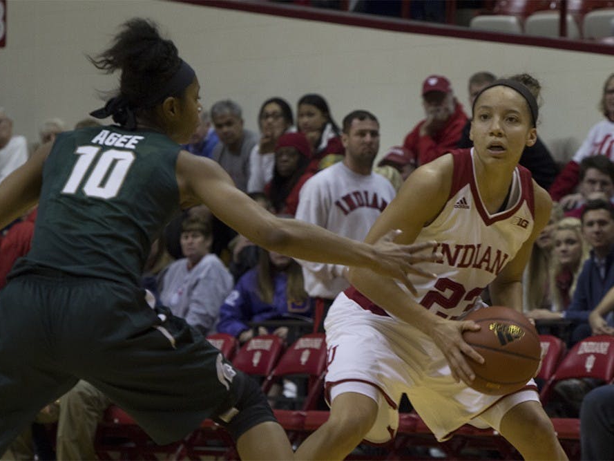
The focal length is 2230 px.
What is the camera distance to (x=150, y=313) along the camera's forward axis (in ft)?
22.3

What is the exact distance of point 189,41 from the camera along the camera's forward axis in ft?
74.1

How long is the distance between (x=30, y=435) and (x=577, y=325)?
3.81m

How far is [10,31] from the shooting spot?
25330 mm

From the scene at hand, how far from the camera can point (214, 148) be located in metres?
19.0

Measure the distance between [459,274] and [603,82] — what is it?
1024 centimetres

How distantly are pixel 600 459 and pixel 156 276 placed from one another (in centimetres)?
629

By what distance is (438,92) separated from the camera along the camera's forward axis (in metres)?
16.6

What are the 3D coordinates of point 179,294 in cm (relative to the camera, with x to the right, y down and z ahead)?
(-88, 45, 1548)

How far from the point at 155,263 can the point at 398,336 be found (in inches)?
348

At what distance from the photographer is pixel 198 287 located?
15.2m

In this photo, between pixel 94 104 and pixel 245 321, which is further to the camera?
pixel 94 104

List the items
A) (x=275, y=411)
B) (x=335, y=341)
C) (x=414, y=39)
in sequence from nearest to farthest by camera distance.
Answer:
(x=335, y=341) < (x=275, y=411) < (x=414, y=39)

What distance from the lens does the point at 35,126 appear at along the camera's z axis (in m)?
24.8

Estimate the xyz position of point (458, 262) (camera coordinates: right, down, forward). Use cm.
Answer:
(57, 12, 832)

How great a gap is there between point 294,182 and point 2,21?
8462 millimetres

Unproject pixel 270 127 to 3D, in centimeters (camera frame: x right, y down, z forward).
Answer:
(-29, -83, 1786)

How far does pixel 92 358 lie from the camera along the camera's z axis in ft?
21.6

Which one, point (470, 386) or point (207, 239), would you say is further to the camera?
point (207, 239)

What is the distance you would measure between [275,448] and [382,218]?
4.25 feet

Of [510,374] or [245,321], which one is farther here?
[245,321]

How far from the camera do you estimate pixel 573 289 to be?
13742 mm

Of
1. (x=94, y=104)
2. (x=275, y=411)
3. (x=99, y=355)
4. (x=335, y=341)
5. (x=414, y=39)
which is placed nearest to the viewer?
(x=99, y=355)
